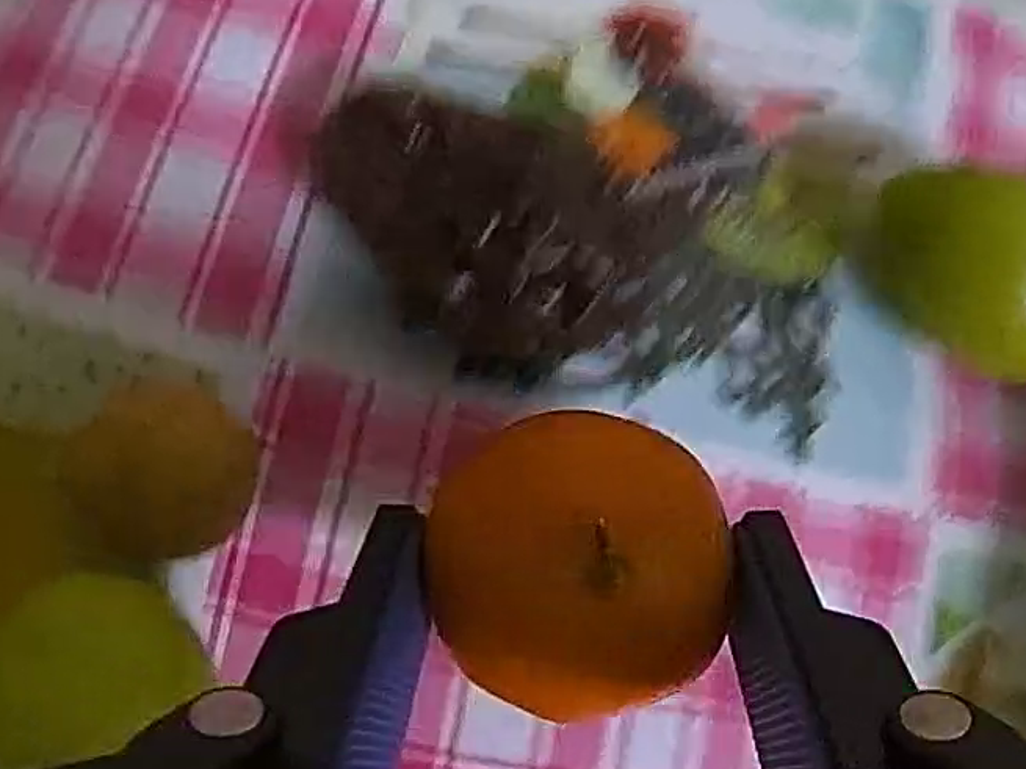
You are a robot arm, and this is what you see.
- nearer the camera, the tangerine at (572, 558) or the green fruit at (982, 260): The tangerine.
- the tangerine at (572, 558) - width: 3 centimeters.
